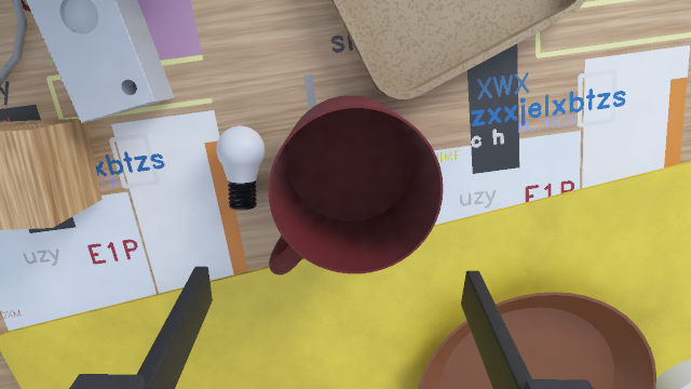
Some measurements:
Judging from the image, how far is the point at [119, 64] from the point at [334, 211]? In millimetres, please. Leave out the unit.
146
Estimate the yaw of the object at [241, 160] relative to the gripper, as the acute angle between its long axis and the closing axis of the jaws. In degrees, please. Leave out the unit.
89
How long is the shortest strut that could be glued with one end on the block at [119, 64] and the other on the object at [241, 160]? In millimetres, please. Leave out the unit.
36
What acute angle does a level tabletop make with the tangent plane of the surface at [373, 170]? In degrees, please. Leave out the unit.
0
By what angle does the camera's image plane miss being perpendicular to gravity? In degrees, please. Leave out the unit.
16
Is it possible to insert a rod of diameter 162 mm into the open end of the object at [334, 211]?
nope
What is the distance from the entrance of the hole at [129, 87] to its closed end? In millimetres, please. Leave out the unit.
14
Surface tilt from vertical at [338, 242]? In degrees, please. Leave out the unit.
0
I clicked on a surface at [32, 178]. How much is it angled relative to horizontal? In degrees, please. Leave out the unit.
0
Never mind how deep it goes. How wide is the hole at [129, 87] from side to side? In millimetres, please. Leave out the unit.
8
